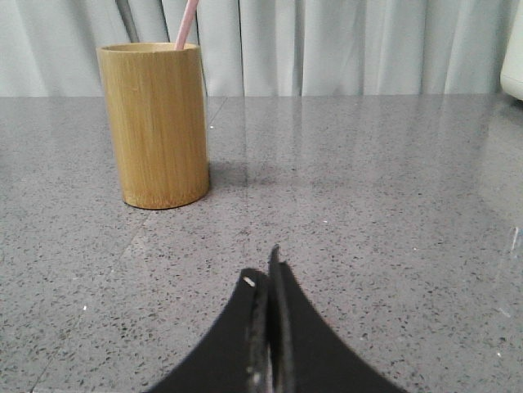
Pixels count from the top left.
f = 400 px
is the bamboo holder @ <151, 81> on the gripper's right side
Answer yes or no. no
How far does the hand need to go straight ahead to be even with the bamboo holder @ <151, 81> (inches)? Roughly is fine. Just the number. 9
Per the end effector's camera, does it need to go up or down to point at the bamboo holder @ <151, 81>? up
